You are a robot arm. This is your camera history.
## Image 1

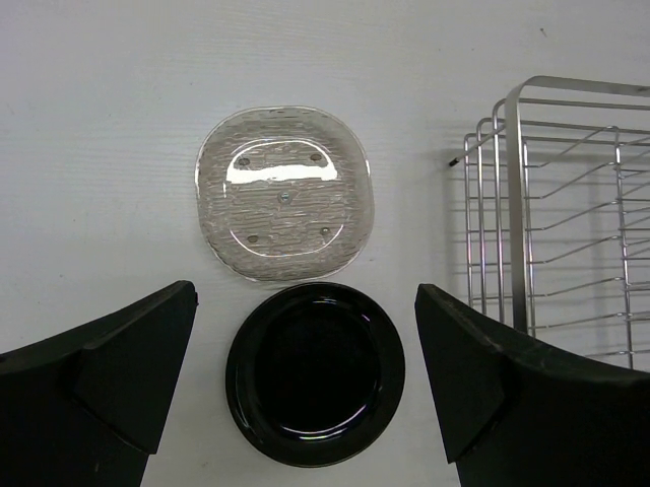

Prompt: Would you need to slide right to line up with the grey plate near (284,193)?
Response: no

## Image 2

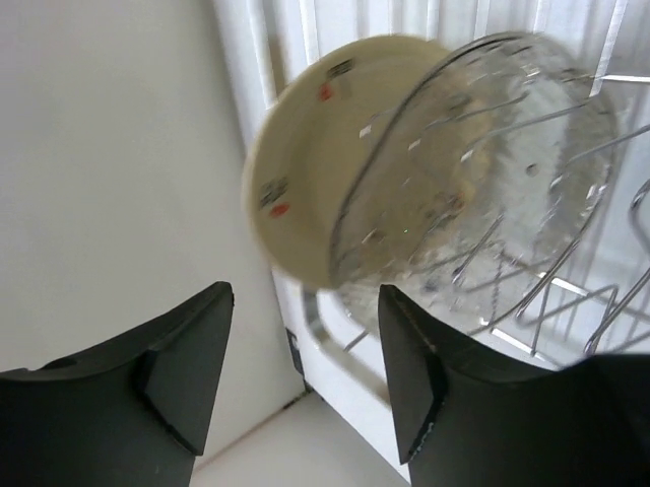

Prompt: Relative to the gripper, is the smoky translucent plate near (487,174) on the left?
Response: no

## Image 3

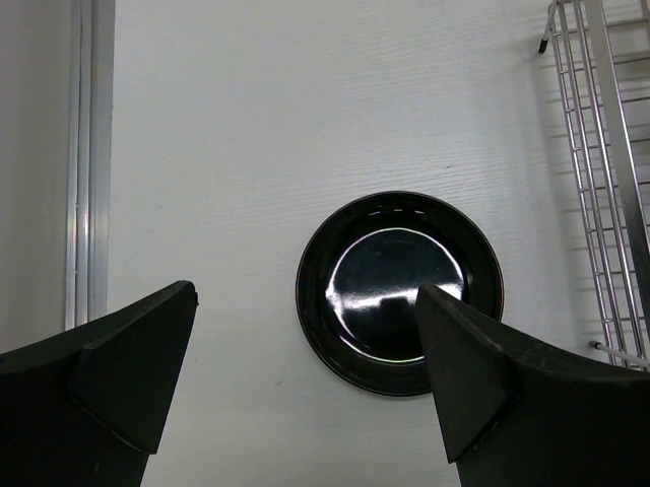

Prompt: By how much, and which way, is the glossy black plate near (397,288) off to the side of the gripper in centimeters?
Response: right: 6.6cm

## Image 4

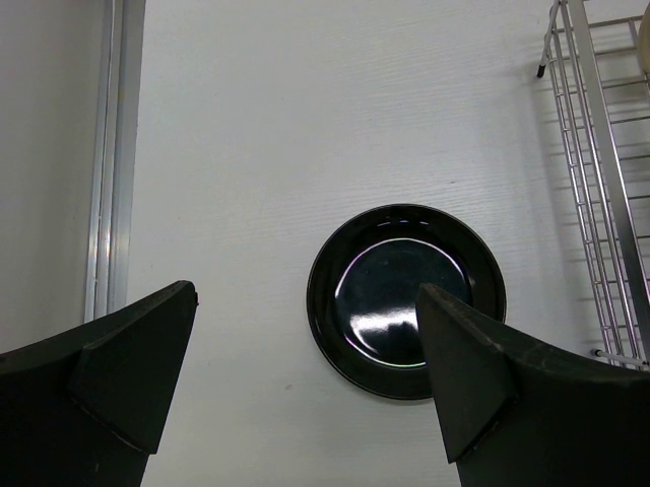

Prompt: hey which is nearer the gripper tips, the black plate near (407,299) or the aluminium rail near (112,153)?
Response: the black plate

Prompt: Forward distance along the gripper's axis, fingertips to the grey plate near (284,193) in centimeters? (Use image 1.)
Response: roughly 17.0cm

